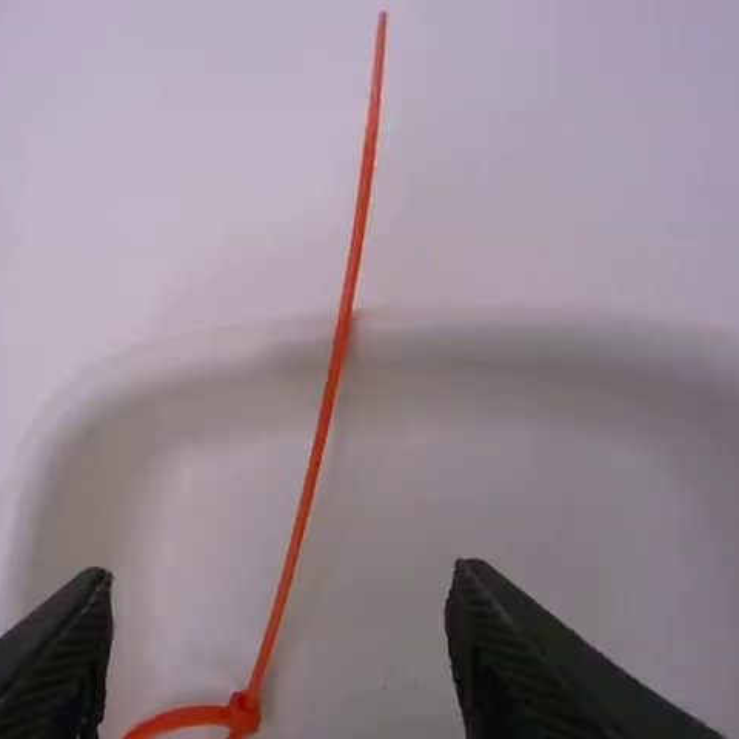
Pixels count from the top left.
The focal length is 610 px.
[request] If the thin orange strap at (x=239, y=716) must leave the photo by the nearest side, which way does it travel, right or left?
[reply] Left.
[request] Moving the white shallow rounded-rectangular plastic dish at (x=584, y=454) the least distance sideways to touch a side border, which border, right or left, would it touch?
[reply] Right.
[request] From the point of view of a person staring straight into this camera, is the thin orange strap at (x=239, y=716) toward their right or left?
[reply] Right.
